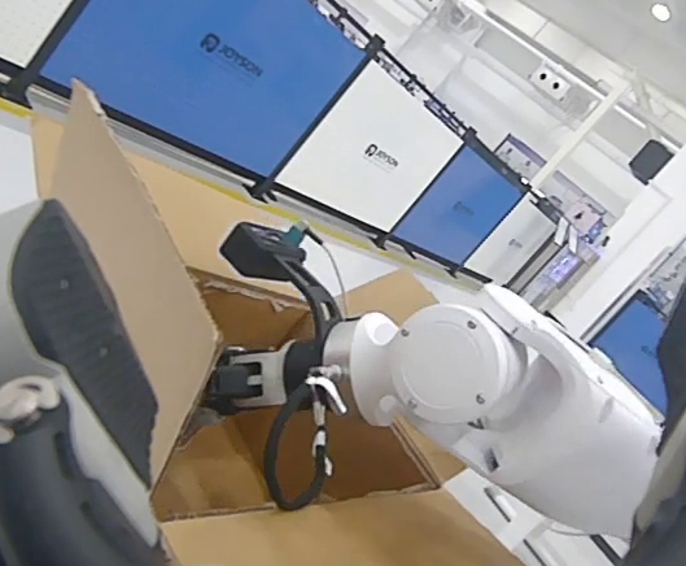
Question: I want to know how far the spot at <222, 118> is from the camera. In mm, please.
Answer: 3223 millimeters

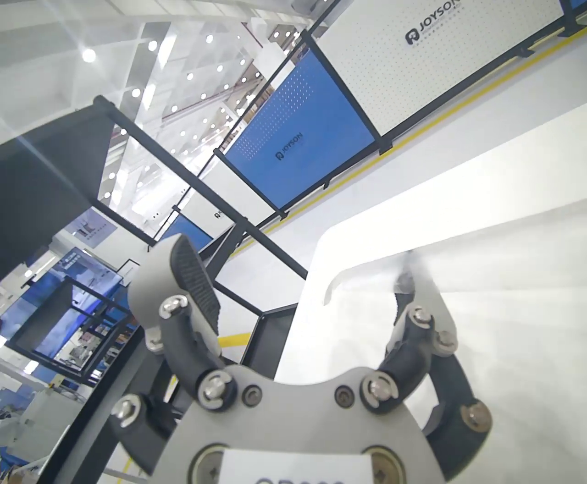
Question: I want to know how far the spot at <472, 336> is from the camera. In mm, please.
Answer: 152 millimeters

